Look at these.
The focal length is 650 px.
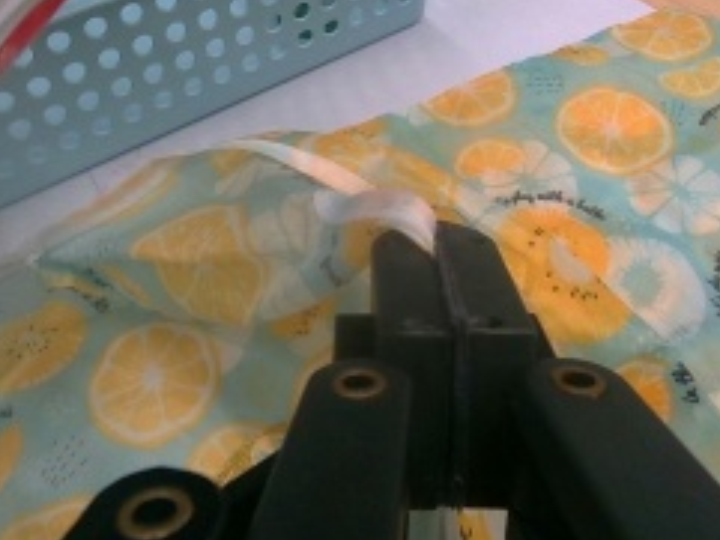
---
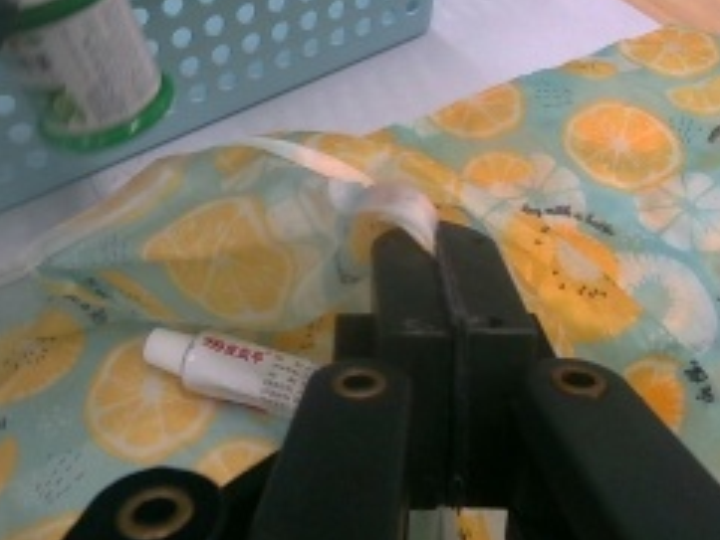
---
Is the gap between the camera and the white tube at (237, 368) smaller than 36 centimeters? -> yes
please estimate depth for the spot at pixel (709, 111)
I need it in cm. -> 29.5
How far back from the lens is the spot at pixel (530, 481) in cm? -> 7.7
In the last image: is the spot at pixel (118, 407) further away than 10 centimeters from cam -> yes
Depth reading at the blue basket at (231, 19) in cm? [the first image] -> 27.8
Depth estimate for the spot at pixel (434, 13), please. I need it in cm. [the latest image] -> 35.7
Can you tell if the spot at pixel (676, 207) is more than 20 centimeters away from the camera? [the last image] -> yes
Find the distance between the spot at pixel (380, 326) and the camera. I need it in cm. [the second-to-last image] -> 8.3
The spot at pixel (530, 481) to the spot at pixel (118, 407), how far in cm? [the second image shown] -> 18.7
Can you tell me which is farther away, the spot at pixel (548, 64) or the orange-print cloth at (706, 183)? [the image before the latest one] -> spot at pixel (548, 64)
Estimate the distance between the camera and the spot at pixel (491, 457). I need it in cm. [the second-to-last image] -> 8.2
